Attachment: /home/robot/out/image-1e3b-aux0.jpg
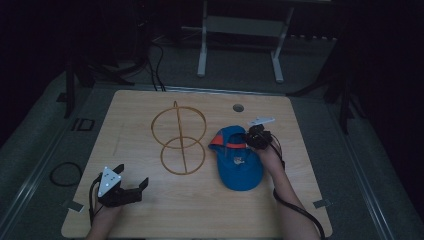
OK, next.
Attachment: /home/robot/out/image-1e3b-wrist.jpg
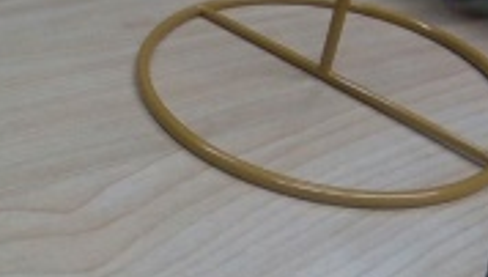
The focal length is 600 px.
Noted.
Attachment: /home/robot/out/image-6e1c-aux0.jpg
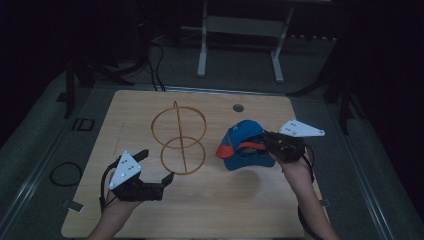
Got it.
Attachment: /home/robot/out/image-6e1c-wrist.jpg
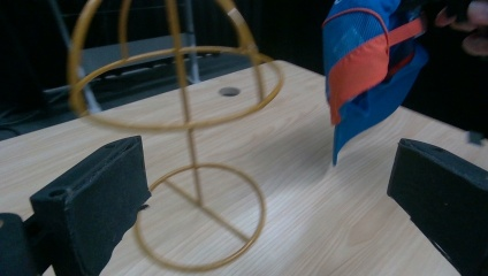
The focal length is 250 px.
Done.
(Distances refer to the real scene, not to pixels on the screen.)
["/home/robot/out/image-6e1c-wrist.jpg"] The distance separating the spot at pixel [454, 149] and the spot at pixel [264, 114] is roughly 33.1 cm.
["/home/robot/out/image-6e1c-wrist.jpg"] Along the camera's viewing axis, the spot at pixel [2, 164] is 37.5 cm out.
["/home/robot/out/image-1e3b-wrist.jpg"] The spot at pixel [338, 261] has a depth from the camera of 18.3 cm.
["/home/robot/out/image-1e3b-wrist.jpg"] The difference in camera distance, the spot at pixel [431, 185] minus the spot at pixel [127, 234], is 4.0 cm.
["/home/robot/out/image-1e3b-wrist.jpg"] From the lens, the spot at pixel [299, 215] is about 19.7 cm away.
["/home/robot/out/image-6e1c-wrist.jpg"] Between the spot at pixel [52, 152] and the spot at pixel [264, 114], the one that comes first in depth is the spot at pixel [52, 152].
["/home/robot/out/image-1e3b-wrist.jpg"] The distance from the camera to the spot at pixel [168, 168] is 20.6 cm.
